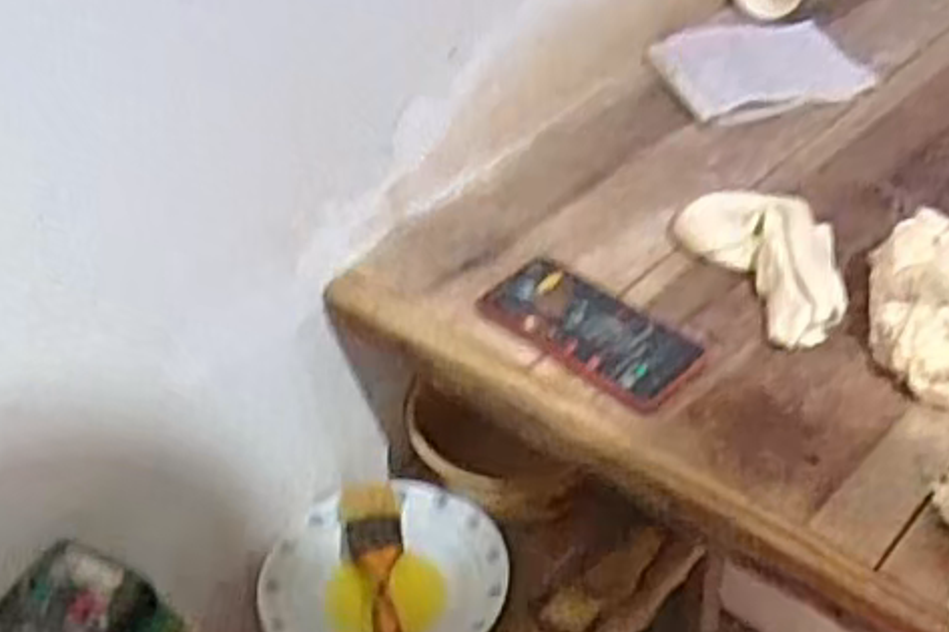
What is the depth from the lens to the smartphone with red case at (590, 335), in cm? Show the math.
Edges: (497, 281), (679, 387)
Physical span across the line of sight ≈ 15.3 cm
Apparent span = √((679 - 497)² + (387 - 281)²) = 211 px
Focal length ≈ 1150 px
Depth = focal length · physical span / apparent span = 1150 · 15.3 / 211 = 83.4 cm
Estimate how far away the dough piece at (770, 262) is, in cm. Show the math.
Edges: (696, 198), (828, 339)
Physical span across the line of sight ≈ 14.8 cm
Apparent span = √((828 - 696)² + (339 - 198)²) = 193 px
Depth = focal length · physical span / apparent span = 1150 · 14.8 / 193 = 88.2 cm
